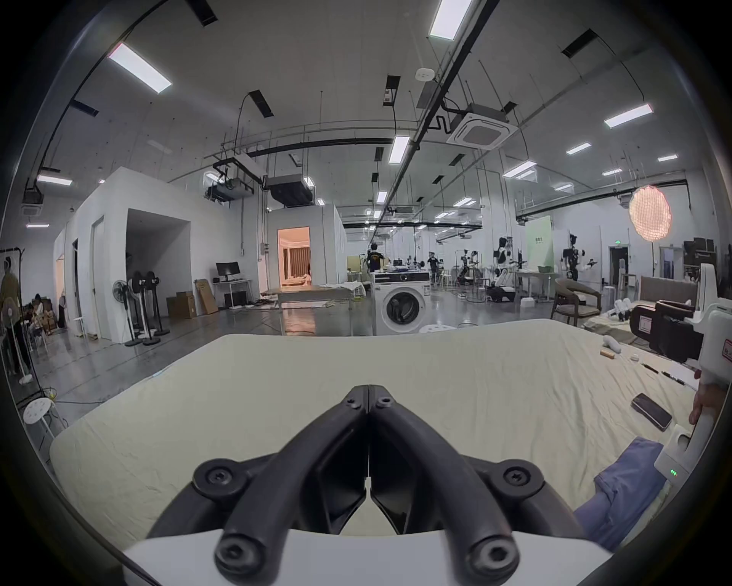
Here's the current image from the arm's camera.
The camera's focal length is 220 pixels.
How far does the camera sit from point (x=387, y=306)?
225.8 centimeters

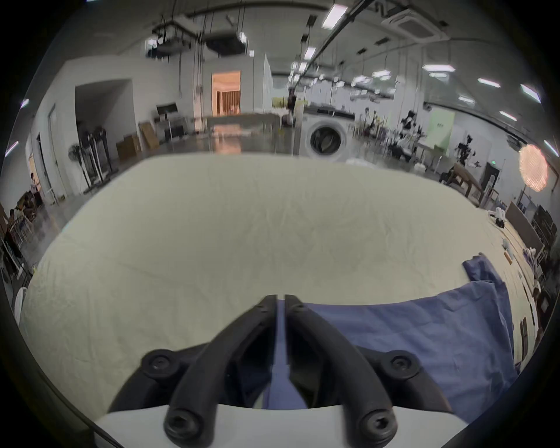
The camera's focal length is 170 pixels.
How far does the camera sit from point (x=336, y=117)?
143.1 centimeters

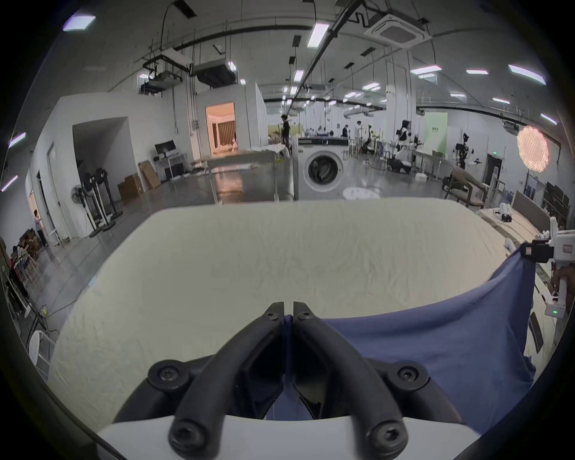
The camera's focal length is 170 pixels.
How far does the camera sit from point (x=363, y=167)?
435.8 centimeters

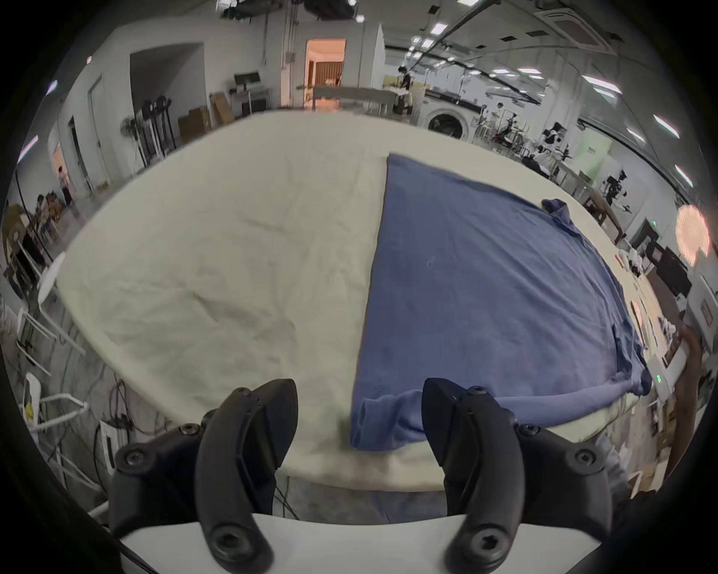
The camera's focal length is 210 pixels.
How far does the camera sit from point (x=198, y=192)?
25.5 centimeters

